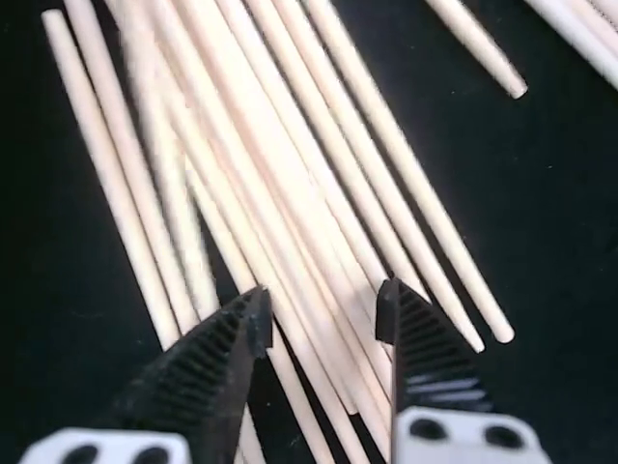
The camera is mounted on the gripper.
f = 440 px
### In this picture, how far from the camera is the point at [210, 349]? I need it in inches.
Close to 3.9 in.

### What's the depth to the point at [17, 130]? I need it in inches.
I'd say 4.2 in.

### Is the point at [222, 15] further away from the camera than the point at [484, 169]?
no

### What is the distance between the camera and the point at [110, 136]? I need it in inches.
Its depth is about 4.5 in.

### In terms of distance to the camera, which is greater: the point at [363, 390] or the point at [253, 129]?
It would be the point at [363, 390].

